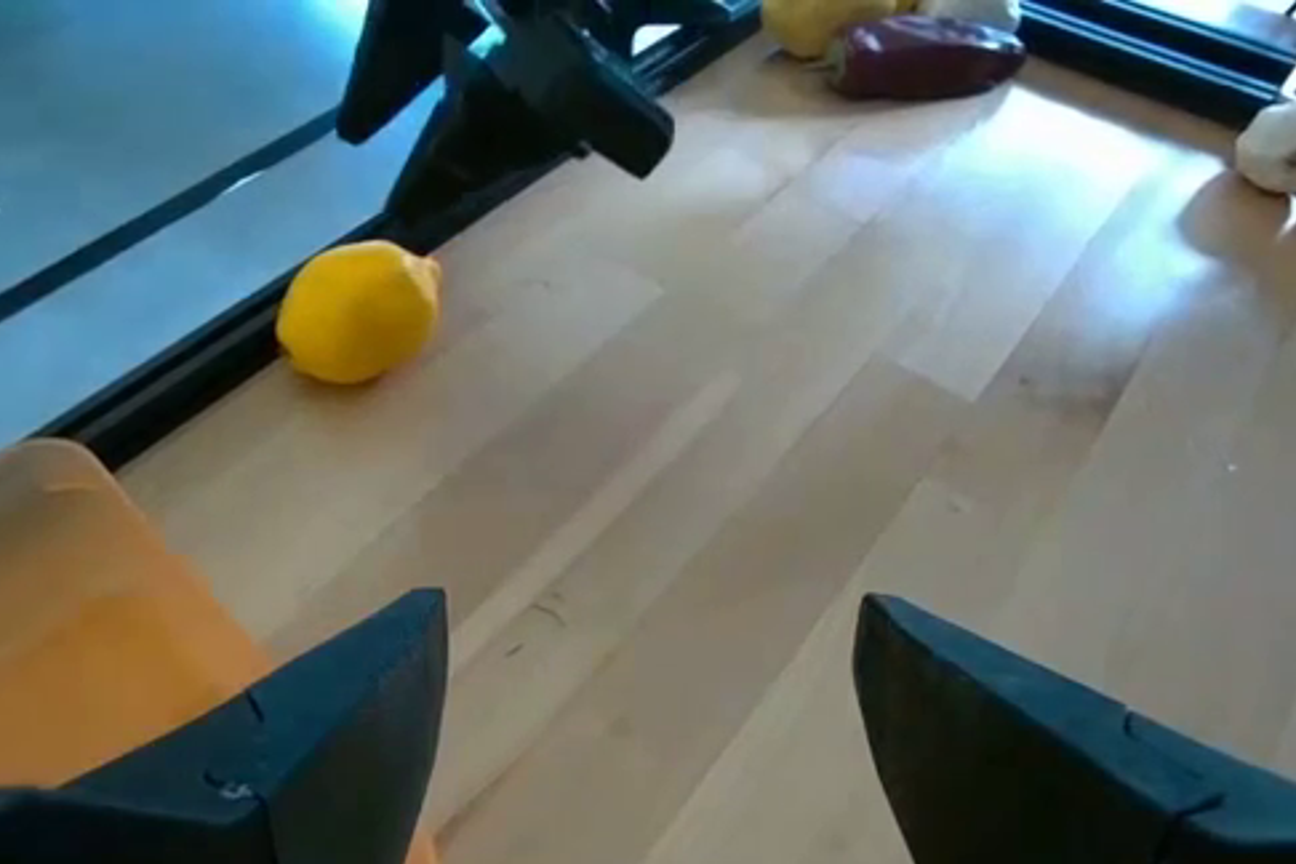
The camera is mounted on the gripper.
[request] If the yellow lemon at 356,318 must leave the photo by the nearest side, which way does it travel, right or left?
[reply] left
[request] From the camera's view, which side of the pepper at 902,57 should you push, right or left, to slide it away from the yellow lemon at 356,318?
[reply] left
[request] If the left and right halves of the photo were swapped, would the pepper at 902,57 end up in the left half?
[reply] yes
